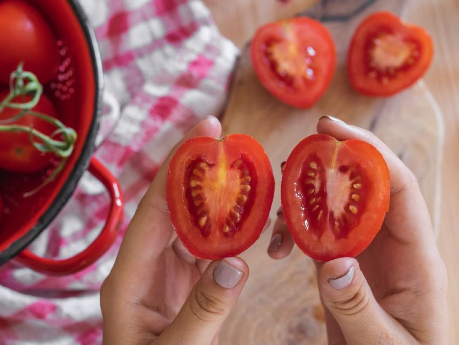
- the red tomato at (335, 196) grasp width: 0.05 meters
